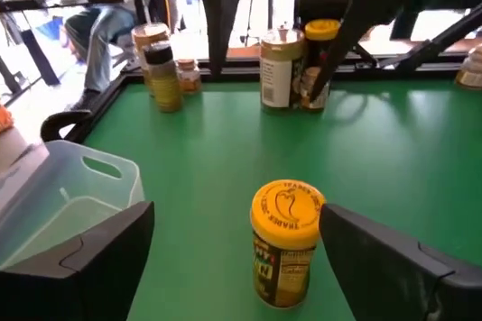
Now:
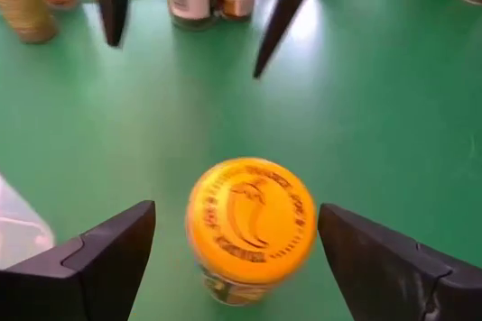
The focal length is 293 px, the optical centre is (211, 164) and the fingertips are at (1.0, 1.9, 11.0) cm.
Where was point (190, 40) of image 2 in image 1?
[274, 120]
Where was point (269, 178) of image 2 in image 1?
[298, 188]
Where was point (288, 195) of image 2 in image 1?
[310, 196]
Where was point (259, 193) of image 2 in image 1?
[291, 195]
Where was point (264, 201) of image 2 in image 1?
[294, 199]
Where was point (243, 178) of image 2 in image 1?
[281, 188]
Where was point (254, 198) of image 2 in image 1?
[288, 198]
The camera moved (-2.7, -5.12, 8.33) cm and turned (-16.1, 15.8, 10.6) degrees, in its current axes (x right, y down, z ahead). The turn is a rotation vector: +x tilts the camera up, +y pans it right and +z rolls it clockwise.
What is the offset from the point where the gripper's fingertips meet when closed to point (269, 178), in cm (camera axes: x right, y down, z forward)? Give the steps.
Same point in image 1: (298, 188)
Lens distortion: small
With the camera's turn undone = (298, 188) rotated by (16.1, -15.8, -10.6) degrees = (211, 97)
Shift in y = 97 - 178 = -81 px
Pixels from centre = 97 - 164 = -67 px
Depth = (focal length * move down - pixels from centre * move ahead) / shift = (293 * (-5.12) - (-67) * 8.33) / (-81) = (-1500.16 - (-558.11)) / (-81) = -942.05 / (-81) = 11.6 cm
Right of the camera = (x - centre x) * depth / focal length = (269 - 211) * 11.6 / 293 = 2.3 cm
Down from the camera = (y - centre y) * depth / focal length = (178 - 164) * 11.6 / 293 = 0.6 cm
From the fingertips = (right, down, depth) - fingertips = (2.3, 0.6, 11.6) - (1.0, 1.9, 11.0) = (1.3, -1.3, 0.6) cm
Between the fingers? maybe
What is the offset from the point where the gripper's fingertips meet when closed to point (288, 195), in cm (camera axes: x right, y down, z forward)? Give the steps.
Same point in image 1: (310, 196)
Lens distortion: small
With the camera's turn undone = (310, 196) rotated by (16.1, -15.8, -10.6) degrees = (223, 103)
Shift in y = 103 - 195 = -92 px
Pixels from centre = 103 - 164 = -61 px
Depth = (focal length * move down - pixels from centre * move ahead) / shift = (293 * (-5.12) - (-61) * 8.33) / (-92) = (-1500.16 - (-508.13)) / (-92) = -992.03 / (-92) = 10.8 cm
Right of the camera = (x - centre x) * depth / focal length = (288 - 211) * 10.8 / 293 = 2.8 cm
Down from the camera = (y - centre y) * depth / focal length = (195 - 164) * 10.8 / 293 = 1.1 cm
From the fingertips = (right, down, depth) - fingertips = (2.8, 1.1, 10.8) - (1.0, 1.9, 11.0) = (1.8, -0.8, -0.2) cm
Between the fingers? yes
